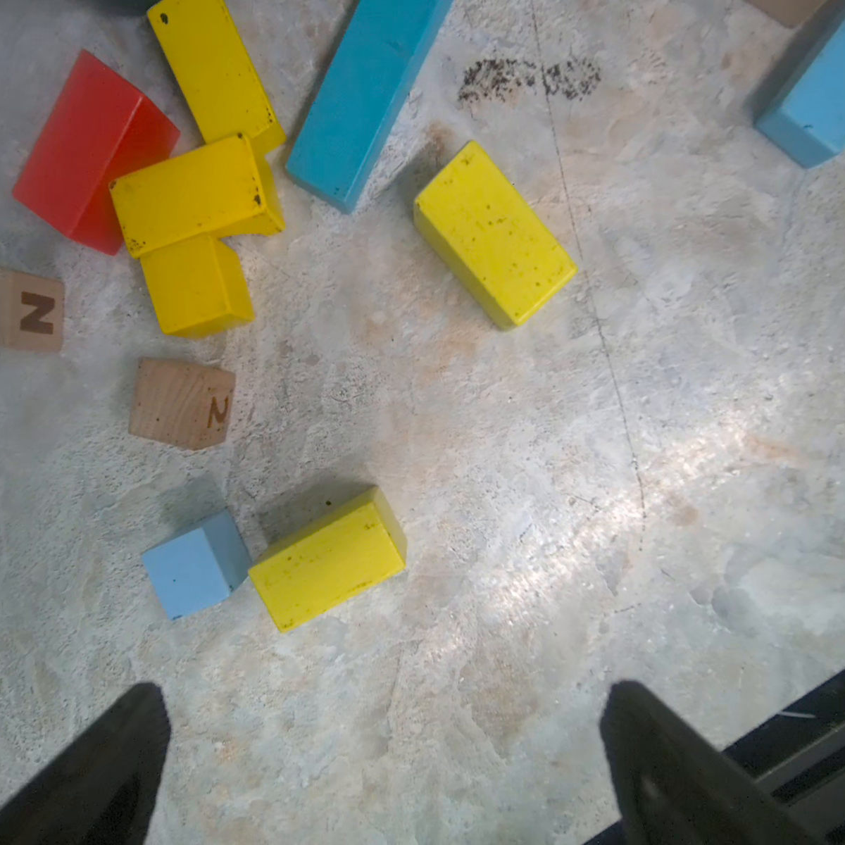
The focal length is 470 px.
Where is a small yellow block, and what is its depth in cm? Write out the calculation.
Location: (216, 98)
Endpoints: (182, 91), (250, 59)
Size in the image = sqrt((250 - 182)^2 + (91 - 59)^2) = 75 px
True size: about 2.9 cm
Depth = focal length * true size / size in the image = 470 * 2.9 / 75 = 18.2 cm
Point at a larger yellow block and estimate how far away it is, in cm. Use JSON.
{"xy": [192, 271], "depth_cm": 18.0}
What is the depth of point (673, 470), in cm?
20.3
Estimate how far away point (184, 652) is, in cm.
22.7
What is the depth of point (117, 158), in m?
0.181
